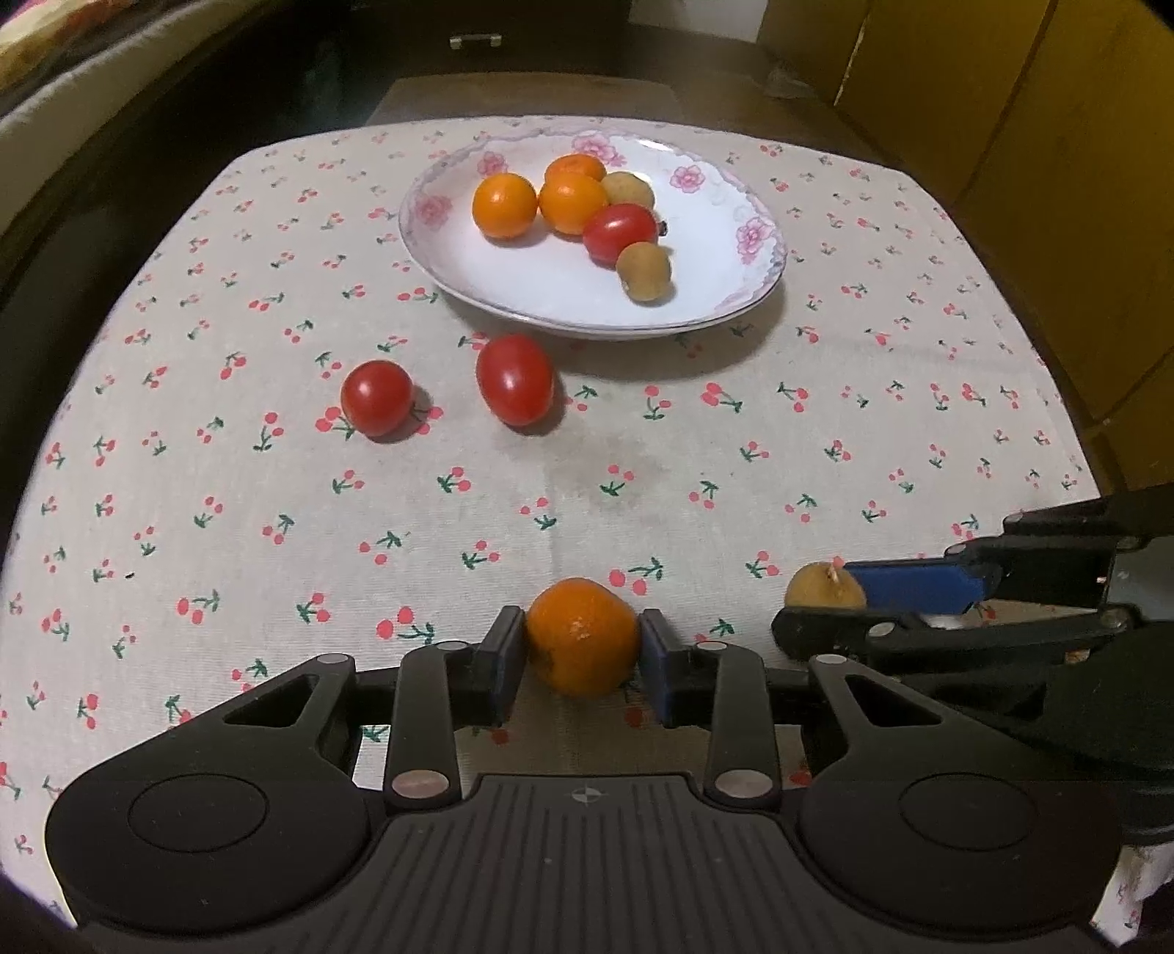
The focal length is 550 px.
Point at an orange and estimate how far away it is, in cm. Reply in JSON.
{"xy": [585, 637], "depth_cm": 13.9}
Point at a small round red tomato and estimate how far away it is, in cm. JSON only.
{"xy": [515, 372], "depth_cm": 19.5}
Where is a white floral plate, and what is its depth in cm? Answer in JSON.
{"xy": [723, 240], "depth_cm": 26.7}
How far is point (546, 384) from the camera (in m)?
0.198
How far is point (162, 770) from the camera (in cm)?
5.1
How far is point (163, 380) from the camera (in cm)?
20.5
